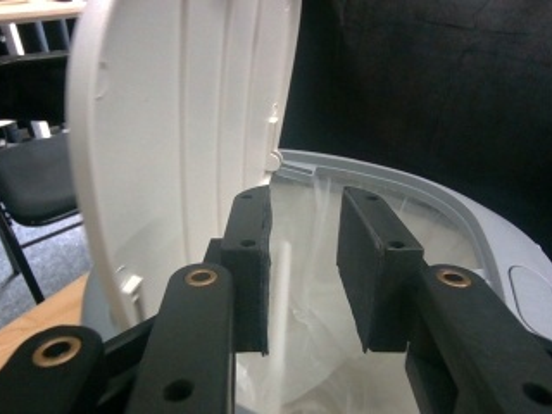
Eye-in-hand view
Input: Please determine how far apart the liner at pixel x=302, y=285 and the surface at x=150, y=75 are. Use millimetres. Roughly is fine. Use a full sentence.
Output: Measured in 3D, the distance from the liner at pixel x=302, y=285 to the surface at x=150, y=75 is 236 mm.
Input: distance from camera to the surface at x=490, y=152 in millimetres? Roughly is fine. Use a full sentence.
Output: Measured from the camera, the surface at x=490, y=152 is 1135 mm away.
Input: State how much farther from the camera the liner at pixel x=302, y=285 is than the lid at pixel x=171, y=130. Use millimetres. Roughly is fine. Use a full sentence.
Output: The liner at pixel x=302, y=285 sits deeper in the scene than the lid at pixel x=171, y=130, by 185 mm.
